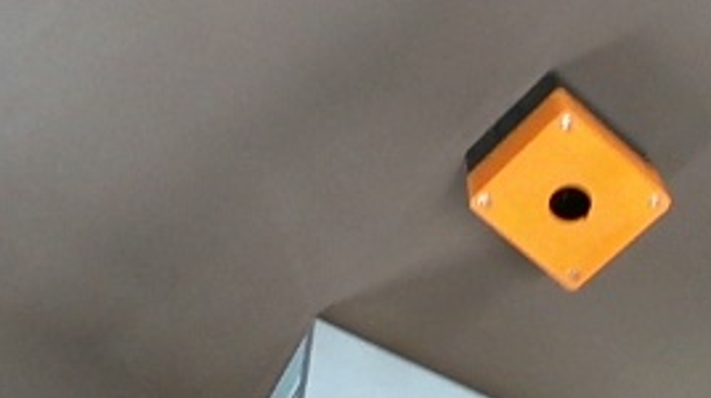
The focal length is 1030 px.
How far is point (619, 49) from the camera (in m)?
0.558
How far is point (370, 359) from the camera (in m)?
0.615
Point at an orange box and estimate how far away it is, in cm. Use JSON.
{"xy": [555, 181], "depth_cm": 52.3}
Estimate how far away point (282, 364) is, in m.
0.646
